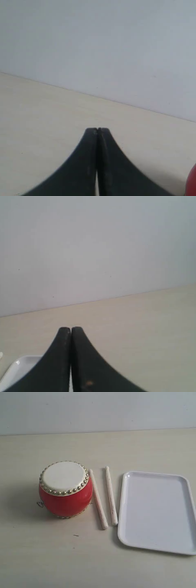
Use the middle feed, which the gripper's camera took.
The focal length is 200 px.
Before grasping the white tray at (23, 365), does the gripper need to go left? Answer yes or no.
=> yes
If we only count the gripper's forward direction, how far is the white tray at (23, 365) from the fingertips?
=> approximately 0.266 metres
